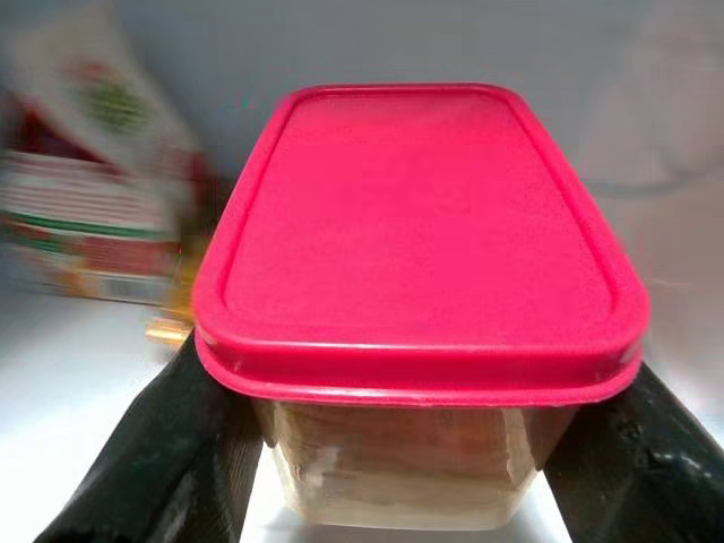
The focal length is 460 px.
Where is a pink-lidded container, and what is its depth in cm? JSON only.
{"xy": [419, 291], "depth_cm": 6.1}
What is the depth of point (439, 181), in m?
0.08
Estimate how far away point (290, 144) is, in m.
0.09
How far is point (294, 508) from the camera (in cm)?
9.1
